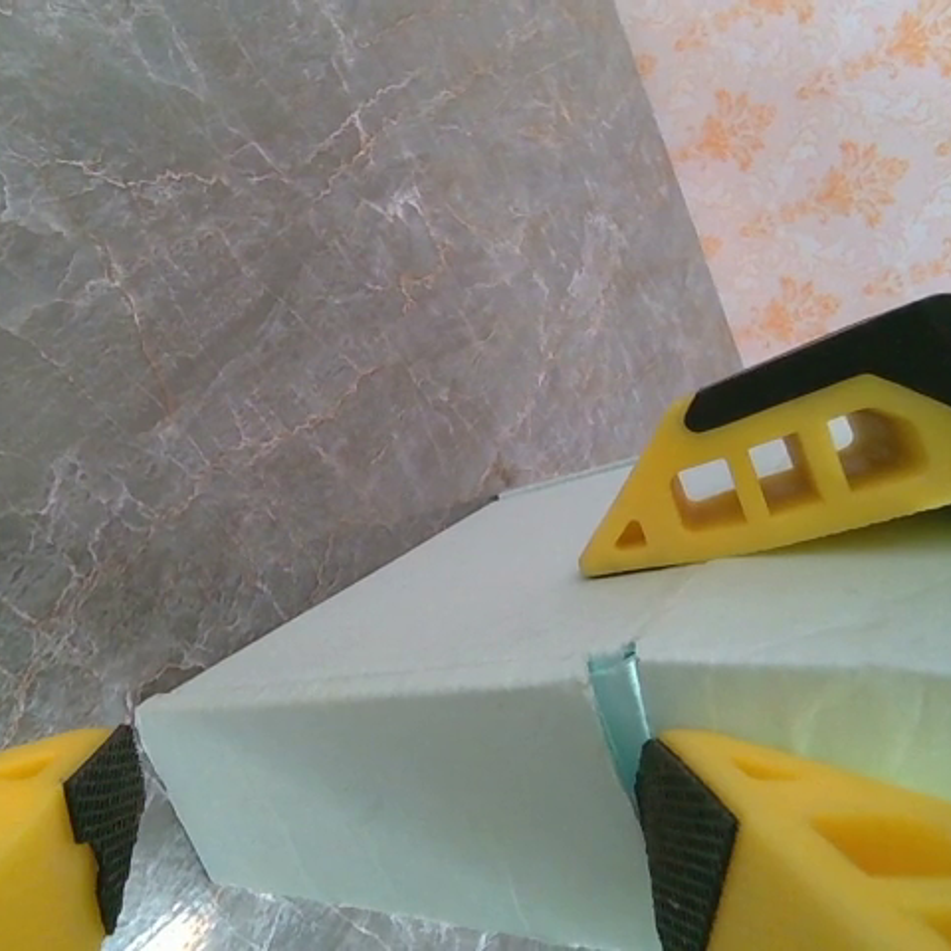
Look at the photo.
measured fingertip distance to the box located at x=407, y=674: 0.02 m
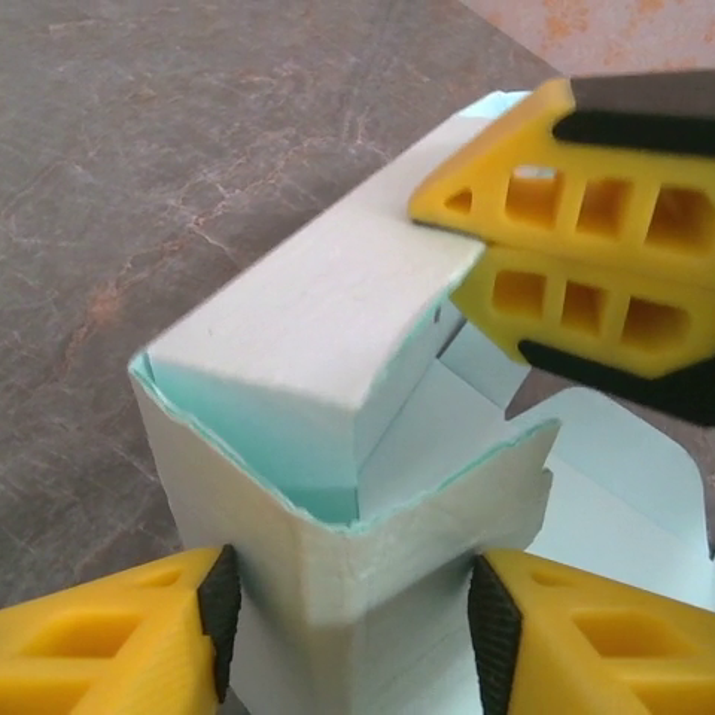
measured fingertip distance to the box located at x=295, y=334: 0.04 m
